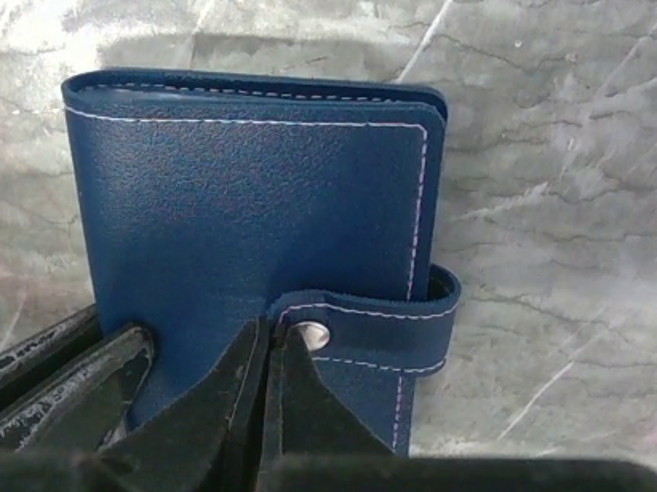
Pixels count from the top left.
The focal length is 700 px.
Camera-to-point at (576, 205) range? A rough figure will do. roughly 6 in
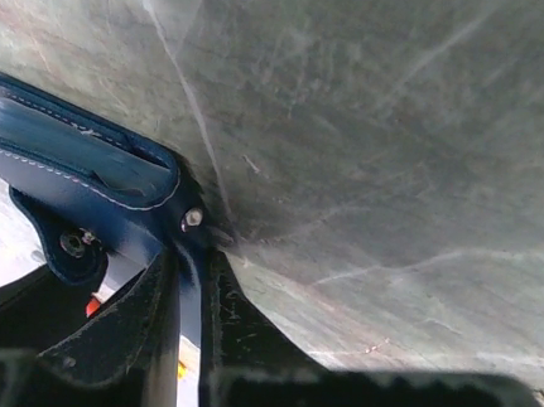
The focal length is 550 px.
Camera-to-point at (462, 289) range? A rough figure will do. roughly 4 in
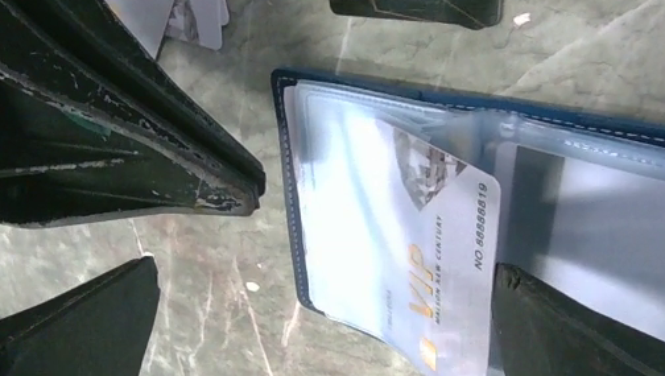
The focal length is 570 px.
Camera-to-point at (139, 268) range? A rough figure will do. roughly 5 in
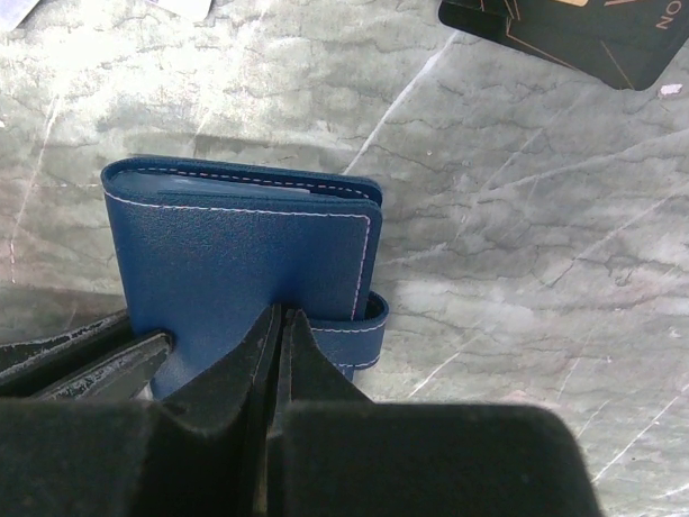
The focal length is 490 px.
Camera-to-point at (105, 51) range? A rough figure will do. roughly 5 in
